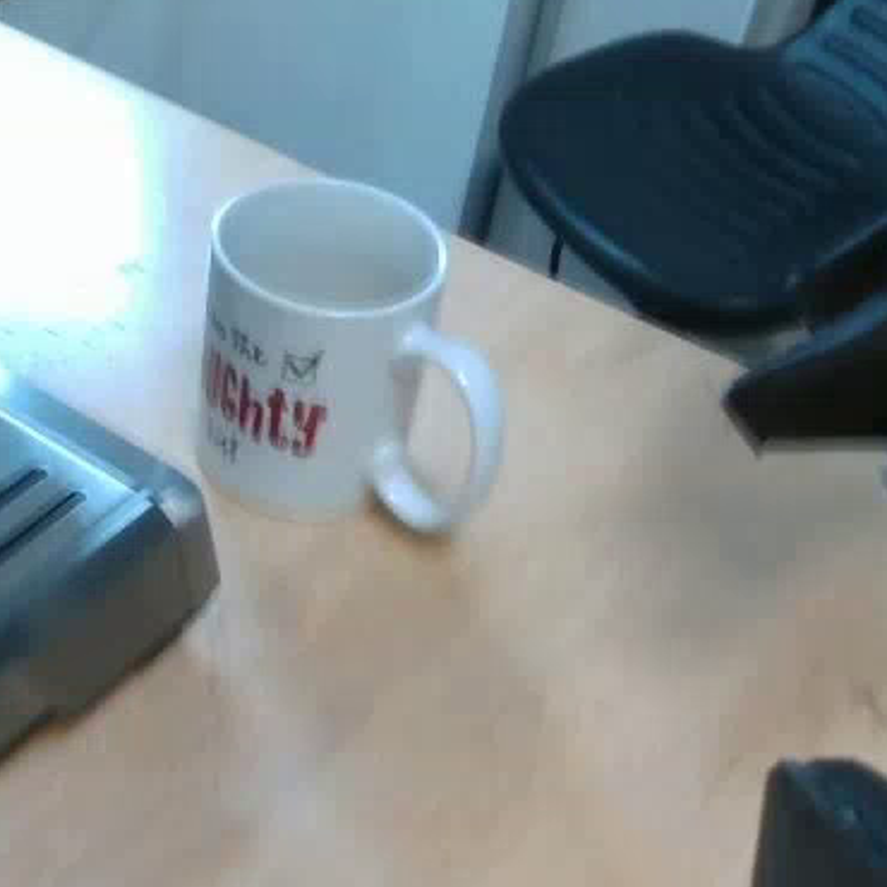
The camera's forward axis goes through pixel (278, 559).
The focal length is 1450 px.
In cm, what is the displacement from the camera's optical center to the white mug? Use the axes x right, y down, z forward. (1.7, -10.8, 53.2)
